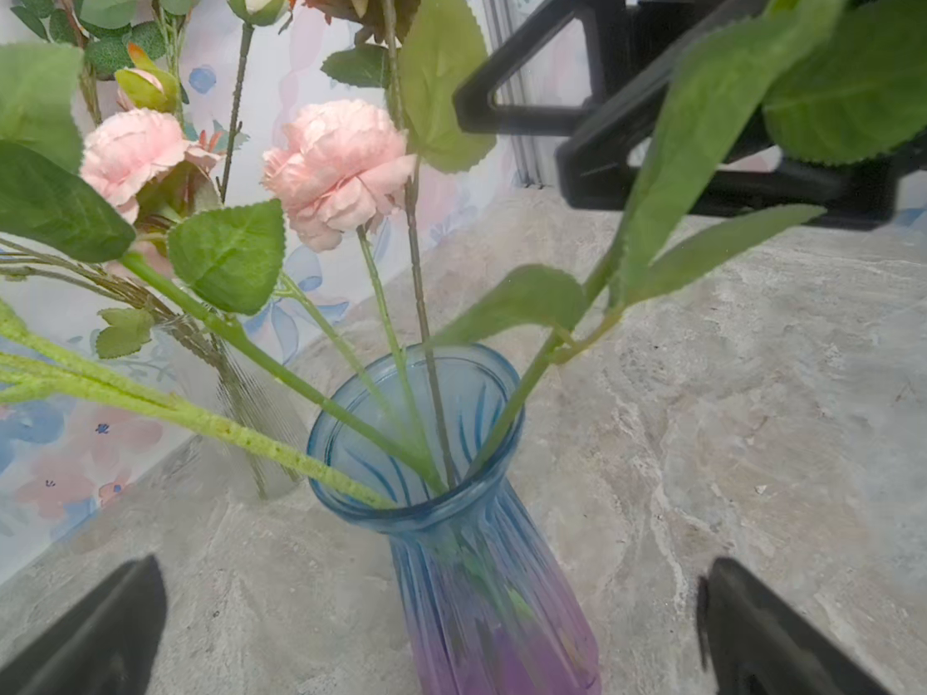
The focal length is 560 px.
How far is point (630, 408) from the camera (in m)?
0.50
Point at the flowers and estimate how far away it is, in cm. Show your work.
Position in the image: (335, 171)
Edges: (301, 108), (373, 222)
Apparent span = sqrt((373 - 301)^2 + (222 - 108)^2) = 135 px
Actual span: about 6.1 cm
Depth = focal length * actual span / apparent span = 560 * 6.1 / 135 = 25.3 cm
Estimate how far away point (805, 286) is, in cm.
56.3
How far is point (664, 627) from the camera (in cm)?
35.4
